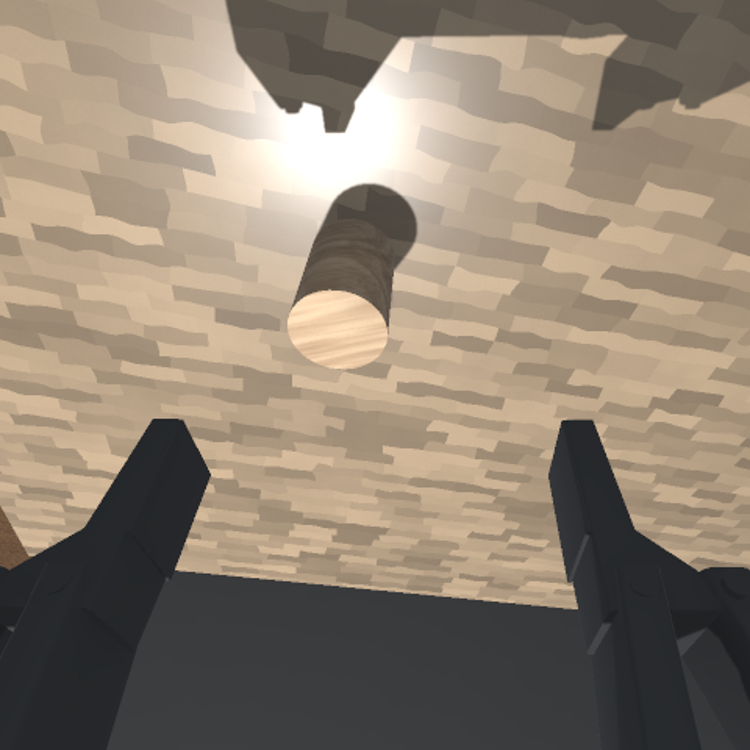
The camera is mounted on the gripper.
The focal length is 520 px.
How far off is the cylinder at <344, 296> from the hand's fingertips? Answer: Distance from the claw tips to the cylinder at <344, 296> is estimated at 7.7 centimeters.
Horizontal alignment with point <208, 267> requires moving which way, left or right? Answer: To bring the tool in line with point <208, 267>, nudge it left.
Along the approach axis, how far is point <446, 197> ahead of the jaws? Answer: Depth-wise, along the approach, point <446, 197> lies in front of the fingers by 12.8 centimeters.
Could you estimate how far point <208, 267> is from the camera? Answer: The depth of point <208, 267> is 23.1 centimeters.
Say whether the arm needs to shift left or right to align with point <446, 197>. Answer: To bring the tool in line with point <446, 197>, nudge it right.
